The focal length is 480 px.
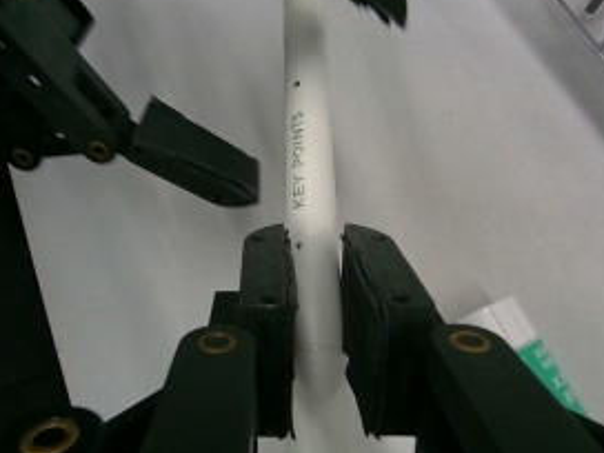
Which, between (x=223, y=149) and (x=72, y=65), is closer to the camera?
(x=72, y=65)

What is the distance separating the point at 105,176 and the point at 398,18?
0.14 m

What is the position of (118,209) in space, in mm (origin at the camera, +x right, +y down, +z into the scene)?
(-77, -7, 198)

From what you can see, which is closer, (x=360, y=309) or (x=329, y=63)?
(x=360, y=309)

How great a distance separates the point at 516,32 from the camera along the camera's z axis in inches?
7.82

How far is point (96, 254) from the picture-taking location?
19.4 cm

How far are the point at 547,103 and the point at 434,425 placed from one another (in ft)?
0.53

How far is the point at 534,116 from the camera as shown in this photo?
0.617 feet

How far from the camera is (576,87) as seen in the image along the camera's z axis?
0.621 feet

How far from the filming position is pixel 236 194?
14.5 cm

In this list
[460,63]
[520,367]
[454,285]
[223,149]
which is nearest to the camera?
[520,367]

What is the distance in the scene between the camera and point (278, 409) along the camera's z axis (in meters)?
0.07

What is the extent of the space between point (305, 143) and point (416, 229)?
0.09 m

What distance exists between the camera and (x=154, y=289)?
7.36 inches

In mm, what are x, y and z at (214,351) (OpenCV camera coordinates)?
(-12, 17, 64)

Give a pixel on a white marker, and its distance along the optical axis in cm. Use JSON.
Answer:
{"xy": [307, 167], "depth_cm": 9.6}

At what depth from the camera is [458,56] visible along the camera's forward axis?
19.9 centimetres

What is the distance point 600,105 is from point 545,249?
0.06 m
